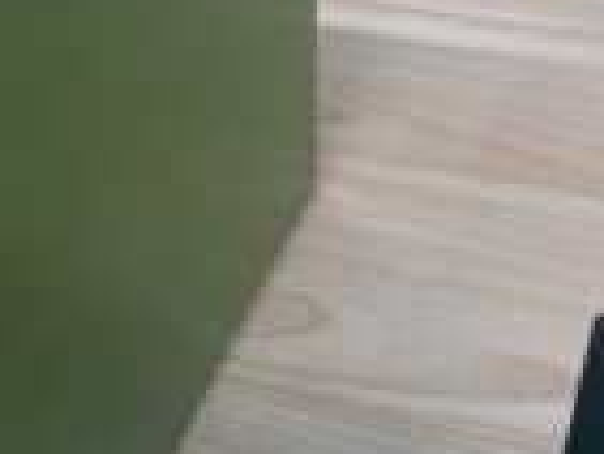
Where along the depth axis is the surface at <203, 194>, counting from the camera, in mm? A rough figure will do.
162 millimeters
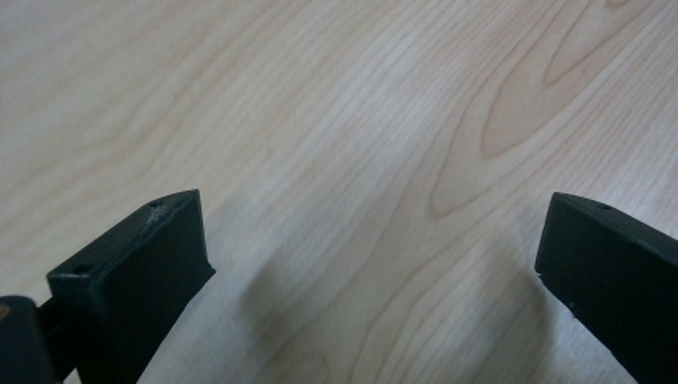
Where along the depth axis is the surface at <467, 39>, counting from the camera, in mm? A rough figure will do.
142 millimeters
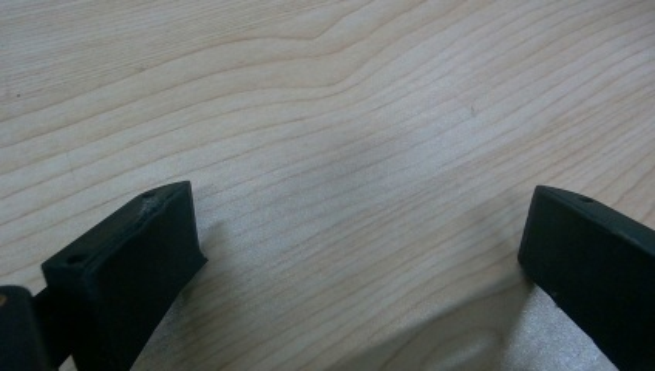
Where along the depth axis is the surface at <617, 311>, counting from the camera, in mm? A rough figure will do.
62 millimeters
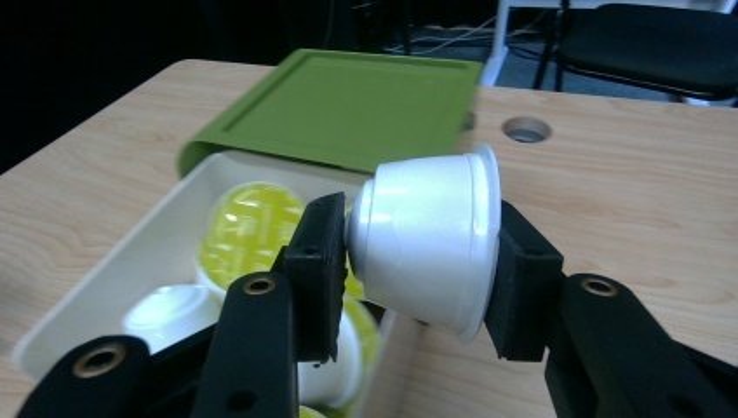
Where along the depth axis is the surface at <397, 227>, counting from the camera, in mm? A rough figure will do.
82 millimeters
